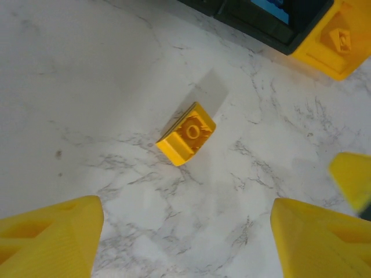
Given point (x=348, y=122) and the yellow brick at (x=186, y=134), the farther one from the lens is point (x=348, y=122).
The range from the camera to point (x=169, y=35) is twenty-four centimetres.
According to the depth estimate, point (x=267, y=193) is twenty-nine centimetres from the camera.
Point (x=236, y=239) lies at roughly twenty-seven centimetres from the camera.
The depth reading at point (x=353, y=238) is seven centimetres.
